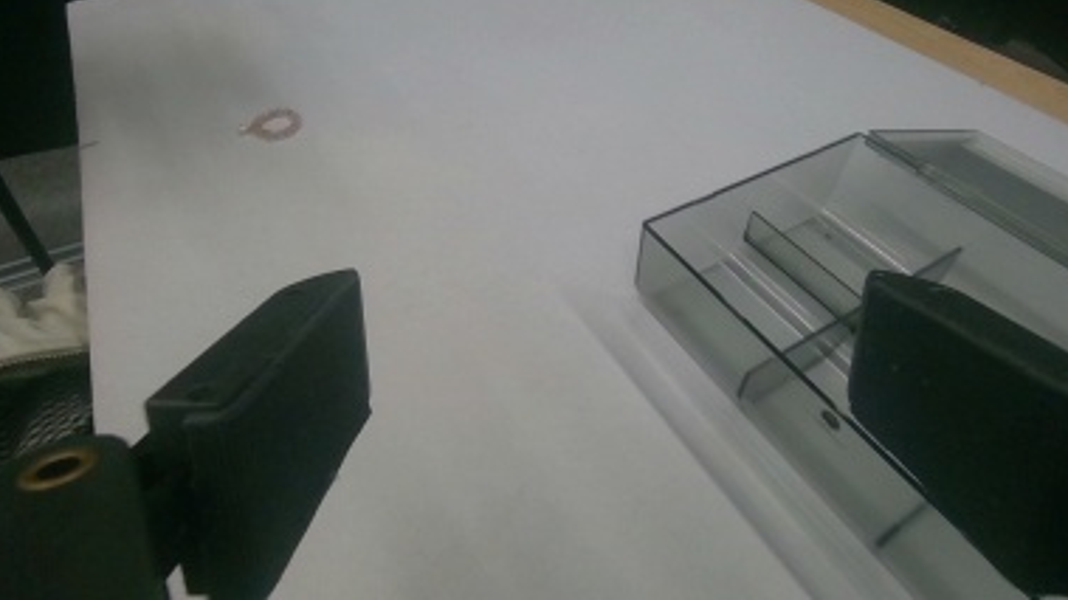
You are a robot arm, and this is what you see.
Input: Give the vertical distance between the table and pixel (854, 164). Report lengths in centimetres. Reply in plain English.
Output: Its height is 3.2 cm.
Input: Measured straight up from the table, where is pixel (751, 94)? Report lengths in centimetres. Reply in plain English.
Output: Its height is 0.0 cm.
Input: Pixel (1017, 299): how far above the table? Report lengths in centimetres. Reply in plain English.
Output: Its height is 2.0 cm.
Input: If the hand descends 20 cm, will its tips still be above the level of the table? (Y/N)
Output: N
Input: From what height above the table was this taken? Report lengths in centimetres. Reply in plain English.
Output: It's 19.4 cm up.
